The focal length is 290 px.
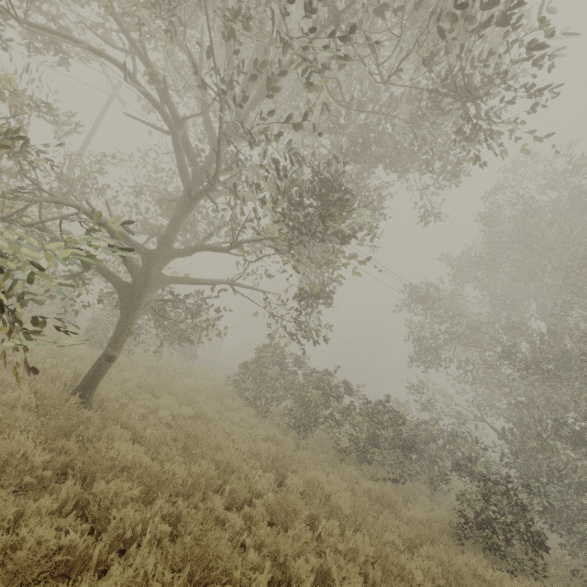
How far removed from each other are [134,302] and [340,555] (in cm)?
676

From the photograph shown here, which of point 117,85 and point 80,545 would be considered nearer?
point 80,545

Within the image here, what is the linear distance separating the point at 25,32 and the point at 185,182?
4082mm

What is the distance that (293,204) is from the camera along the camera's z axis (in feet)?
18.5

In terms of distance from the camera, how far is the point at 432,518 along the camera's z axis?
8797 millimetres

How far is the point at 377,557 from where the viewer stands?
217 inches

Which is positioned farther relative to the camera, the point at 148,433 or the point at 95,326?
the point at 95,326

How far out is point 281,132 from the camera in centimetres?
478

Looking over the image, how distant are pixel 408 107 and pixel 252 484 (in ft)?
26.8

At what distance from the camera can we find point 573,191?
40.2ft

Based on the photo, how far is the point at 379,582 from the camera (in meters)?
4.80

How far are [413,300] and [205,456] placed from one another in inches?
456

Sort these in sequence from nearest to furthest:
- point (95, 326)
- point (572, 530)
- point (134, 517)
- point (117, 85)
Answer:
point (134, 517)
point (572, 530)
point (95, 326)
point (117, 85)

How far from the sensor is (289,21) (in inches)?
358

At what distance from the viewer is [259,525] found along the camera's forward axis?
4887 mm

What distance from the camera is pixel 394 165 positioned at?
883 cm

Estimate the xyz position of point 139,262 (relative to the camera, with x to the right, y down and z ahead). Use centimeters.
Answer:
(-550, -110, 1051)

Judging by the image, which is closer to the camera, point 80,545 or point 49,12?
point 80,545

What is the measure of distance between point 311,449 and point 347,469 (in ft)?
5.72

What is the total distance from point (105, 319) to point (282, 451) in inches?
383

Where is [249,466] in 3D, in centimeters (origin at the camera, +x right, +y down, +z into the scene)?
(-110, 426, 724)

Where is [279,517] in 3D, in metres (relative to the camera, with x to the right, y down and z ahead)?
(-0.27, 4.27, 5.59)

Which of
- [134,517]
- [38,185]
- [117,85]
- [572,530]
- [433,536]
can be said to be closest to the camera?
[134,517]
